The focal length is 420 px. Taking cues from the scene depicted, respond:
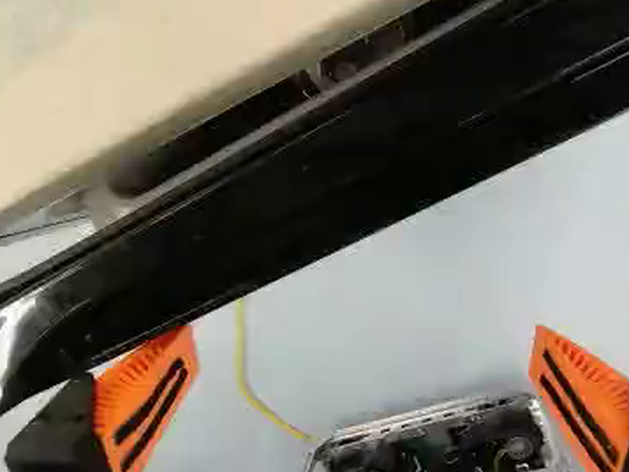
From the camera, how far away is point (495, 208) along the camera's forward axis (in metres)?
0.856

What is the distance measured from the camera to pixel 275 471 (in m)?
1.131

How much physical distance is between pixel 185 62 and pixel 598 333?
103.4cm

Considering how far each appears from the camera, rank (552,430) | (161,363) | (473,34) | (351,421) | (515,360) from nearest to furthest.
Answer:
1. (473,34)
2. (161,363)
3. (552,430)
4. (515,360)
5. (351,421)

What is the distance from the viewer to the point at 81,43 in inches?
4.72

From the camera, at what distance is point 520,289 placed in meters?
0.881

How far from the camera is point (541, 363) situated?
6.41 inches

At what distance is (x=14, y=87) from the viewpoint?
12.8 centimetres

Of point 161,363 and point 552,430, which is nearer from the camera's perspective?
point 161,363

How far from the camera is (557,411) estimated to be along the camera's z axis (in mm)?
146

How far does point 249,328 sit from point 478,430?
576mm

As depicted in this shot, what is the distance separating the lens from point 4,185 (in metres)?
0.138

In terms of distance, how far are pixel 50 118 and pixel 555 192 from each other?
2.971 feet

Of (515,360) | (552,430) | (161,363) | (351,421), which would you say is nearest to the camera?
(161,363)

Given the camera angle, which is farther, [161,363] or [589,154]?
[589,154]

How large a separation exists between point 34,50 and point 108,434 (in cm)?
10.9

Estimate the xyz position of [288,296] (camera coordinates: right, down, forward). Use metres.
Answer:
(-0.059, 0.145, 0.999)

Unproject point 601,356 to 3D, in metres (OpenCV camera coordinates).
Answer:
(0.645, 0.273, 0.871)

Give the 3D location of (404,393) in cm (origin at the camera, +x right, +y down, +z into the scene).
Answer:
(21.9, 38.5, 99.6)

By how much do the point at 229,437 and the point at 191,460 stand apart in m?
0.148

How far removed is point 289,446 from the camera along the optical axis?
1102 millimetres
